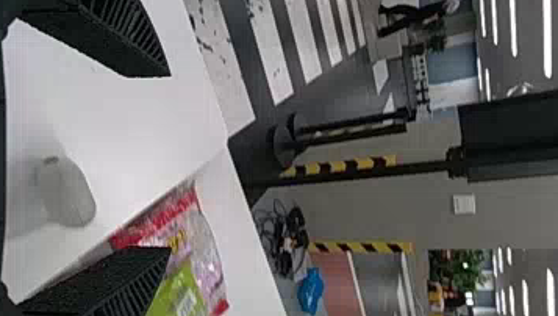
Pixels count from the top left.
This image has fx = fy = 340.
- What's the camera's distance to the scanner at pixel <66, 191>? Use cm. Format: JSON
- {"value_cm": 28.7}
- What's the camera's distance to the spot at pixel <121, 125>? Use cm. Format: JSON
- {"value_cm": 42.9}
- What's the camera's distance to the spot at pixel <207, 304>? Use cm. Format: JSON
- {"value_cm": 55.0}
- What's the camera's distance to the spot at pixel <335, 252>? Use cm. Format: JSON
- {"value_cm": 283.5}
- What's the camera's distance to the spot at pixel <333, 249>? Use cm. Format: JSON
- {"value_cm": 259.2}
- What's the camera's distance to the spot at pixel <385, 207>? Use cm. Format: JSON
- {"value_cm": 232.1}
